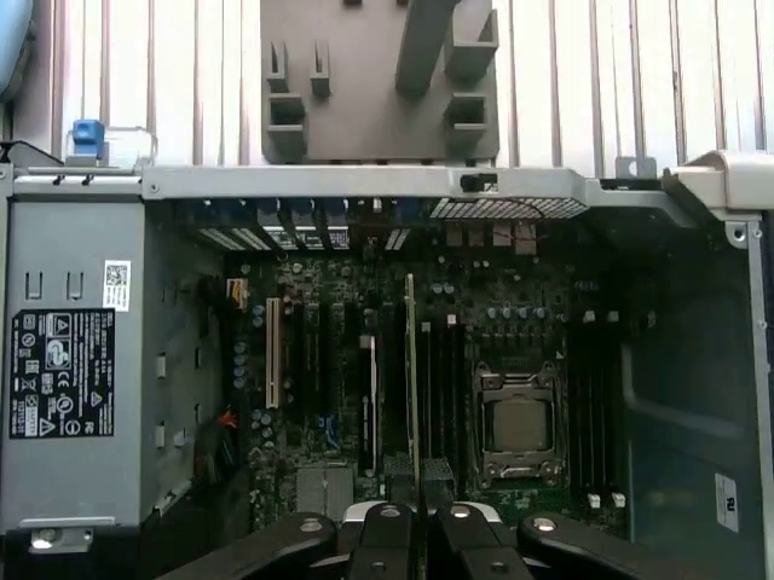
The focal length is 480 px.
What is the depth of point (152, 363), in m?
0.26
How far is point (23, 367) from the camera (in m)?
0.24
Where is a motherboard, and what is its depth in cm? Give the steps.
Location: (509, 428)
Edge pixels: (243, 392), (602, 379)
Span in pixels = √((602 − 243)² + (392 − 379)²) = 359 px
Actual span ≈ 29.6 cm
Distance from the camera = focal length × actual span / span in pixels = 480 × 29.6 / 359 = 39.6 cm
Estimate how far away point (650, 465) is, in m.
0.37
